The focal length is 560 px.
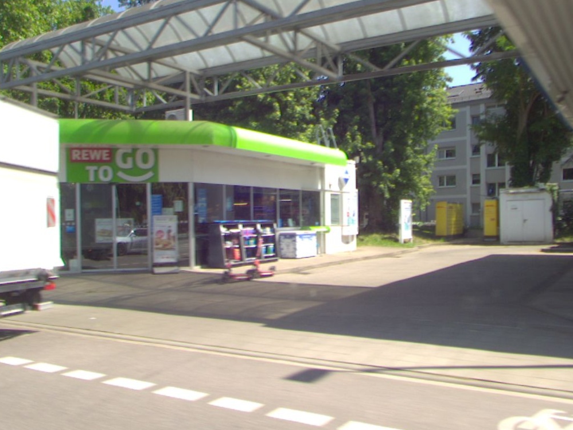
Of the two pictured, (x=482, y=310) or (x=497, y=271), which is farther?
(x=497, y=271)

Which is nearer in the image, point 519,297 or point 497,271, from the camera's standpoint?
point 519,297

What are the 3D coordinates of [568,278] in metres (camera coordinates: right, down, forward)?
(7.08, 1.55, 14.25)

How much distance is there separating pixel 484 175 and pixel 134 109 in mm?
44635

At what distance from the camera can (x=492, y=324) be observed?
8.11m

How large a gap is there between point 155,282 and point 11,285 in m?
5.81

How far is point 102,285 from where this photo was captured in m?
13.4

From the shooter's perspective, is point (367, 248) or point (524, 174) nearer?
point (367, 248)

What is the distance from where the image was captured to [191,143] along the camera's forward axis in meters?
14.8

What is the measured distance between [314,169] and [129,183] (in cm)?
849

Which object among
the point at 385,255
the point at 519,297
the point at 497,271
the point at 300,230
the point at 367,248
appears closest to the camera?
the point at 519,297

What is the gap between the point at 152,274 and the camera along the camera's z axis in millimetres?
15125

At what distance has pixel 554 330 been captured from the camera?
770 centimetres

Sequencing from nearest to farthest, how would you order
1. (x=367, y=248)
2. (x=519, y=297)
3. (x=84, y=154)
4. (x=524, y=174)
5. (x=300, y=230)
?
(x=519, y=297) < (x=84, y=154) < (x=300, y=230) < (x=367, y=248) < (x=524, y=174)

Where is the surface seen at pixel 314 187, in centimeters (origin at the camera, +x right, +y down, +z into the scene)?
(108, -103, 2208)

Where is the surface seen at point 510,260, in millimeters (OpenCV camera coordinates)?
(8177, 1588, 20725)

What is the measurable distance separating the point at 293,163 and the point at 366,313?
12.0 m

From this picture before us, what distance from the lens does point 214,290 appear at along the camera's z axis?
1247 centimetres

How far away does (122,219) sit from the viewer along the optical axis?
15.6 m

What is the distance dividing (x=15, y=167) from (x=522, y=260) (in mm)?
17726

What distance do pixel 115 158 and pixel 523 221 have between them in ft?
71.1

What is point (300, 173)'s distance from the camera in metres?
21.1

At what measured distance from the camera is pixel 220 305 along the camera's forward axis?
10391 millimetres
